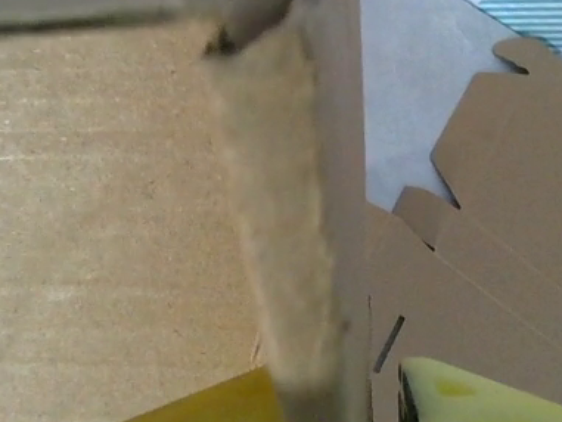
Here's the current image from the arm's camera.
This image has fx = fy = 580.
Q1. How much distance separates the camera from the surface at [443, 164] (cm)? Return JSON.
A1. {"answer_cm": 41.5}

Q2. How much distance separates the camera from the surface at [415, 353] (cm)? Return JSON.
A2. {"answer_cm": 37.2}

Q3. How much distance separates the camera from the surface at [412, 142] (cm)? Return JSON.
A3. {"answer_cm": 41.4}

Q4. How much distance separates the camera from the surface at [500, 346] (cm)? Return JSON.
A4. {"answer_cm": 39.4}

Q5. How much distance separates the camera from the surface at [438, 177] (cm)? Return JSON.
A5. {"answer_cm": 41.5}

